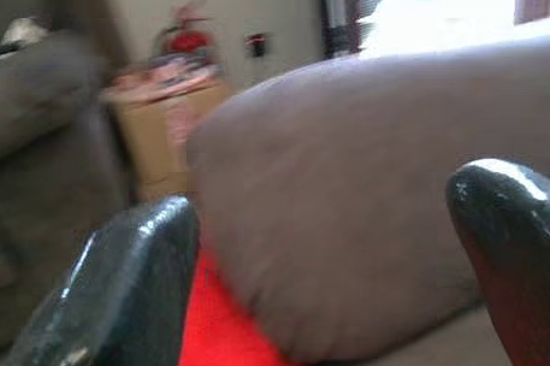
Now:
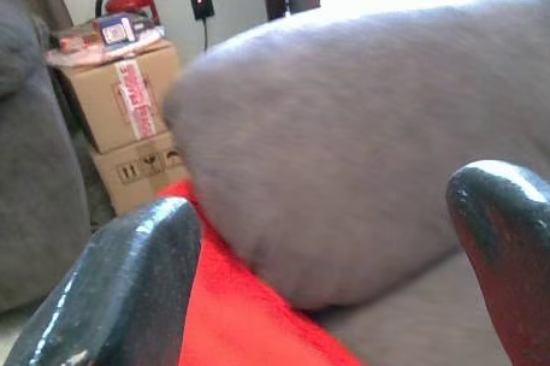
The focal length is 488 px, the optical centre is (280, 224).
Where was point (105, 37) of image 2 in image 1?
[159, 76]
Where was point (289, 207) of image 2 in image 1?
[288, 257]
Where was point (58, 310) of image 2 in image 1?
on the gripper
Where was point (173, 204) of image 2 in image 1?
on the gripper
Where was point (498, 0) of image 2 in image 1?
[528, 50]
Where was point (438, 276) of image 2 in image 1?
[445, 336]
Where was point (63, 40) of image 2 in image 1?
[121, 78]
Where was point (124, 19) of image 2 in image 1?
[179, 59]
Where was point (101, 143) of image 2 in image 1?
[146, 175]
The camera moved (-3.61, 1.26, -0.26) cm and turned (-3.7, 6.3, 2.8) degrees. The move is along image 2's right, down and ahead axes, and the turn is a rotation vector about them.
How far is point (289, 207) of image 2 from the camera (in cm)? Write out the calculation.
Same point in image 1: (288, 257)
Lens distortion: small
Without the rotation = (288, 257) rotated by (3.7, -6.3, -2.8) degrees = (235, 226)
Disparity in x = 235 − 289 = -54 px
Pixels from centre = 235 − 280 = -45 px
Depth = (focal length × move right − pixels from centre × move ahead) / disparity = (488 × (-3.61) − (-45) × (-0.26)) / (-54) = (-1761.68 − 11.7) / (-54) = -1773.38 / (-54) = 32.8 cm
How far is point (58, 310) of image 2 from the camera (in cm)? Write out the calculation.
Same point in image 1: it moves with the camera, so can't triangulate
Depth ≈ 6.1 cm
